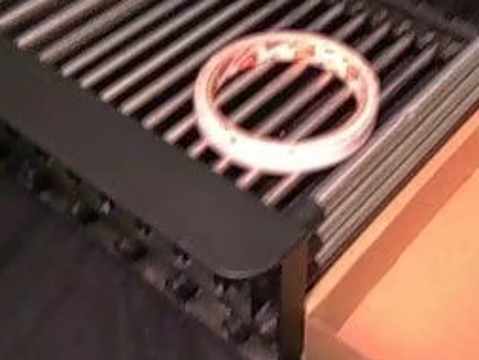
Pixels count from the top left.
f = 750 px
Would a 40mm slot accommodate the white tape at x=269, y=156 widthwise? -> No.
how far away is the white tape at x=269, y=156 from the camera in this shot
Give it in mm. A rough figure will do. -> 346
